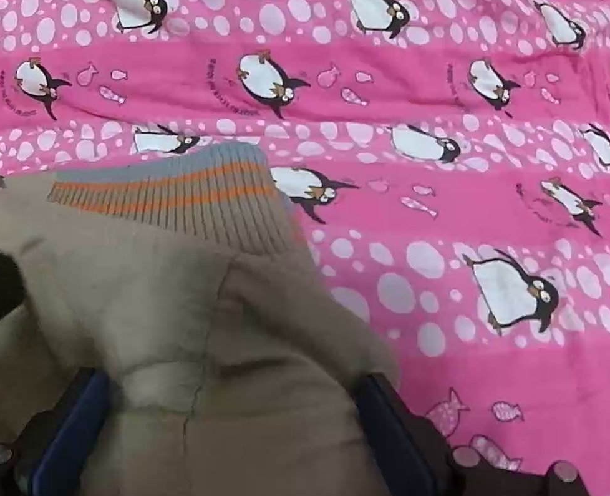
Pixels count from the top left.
Question: whats closer to the camera the surface at (126, 106) or the surface at (192, 324)
[A] the surface at (126, 106)
[B] the surface at (192, 324)
Answer: B

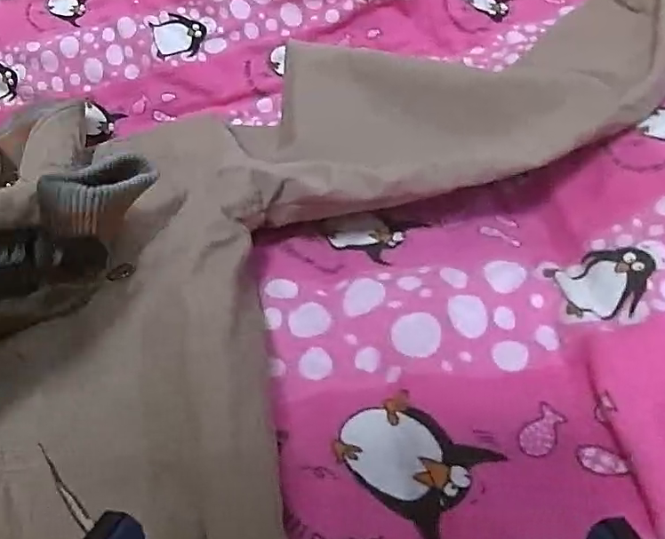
Question: whats closer to the camera the surface at (331, 53) or the surface at (404, 360)
[A] the surface at (331, 53)
[B] the surface at (404, 360)
Answer: B

